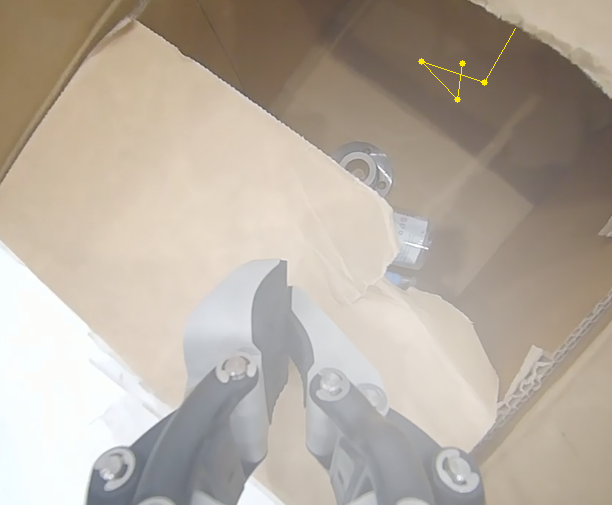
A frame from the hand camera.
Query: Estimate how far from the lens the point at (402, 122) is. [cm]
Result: 29.7 cm.
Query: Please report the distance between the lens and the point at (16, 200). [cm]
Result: 15.1 cm.
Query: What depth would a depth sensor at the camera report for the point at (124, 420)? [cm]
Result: 30.3 cm.
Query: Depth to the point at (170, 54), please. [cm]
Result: 14.9 cm.
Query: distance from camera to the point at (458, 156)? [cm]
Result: 28.9 cm.
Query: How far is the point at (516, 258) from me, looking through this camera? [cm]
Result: 22.8 cm.
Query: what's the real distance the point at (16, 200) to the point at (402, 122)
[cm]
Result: 26.7 cm.
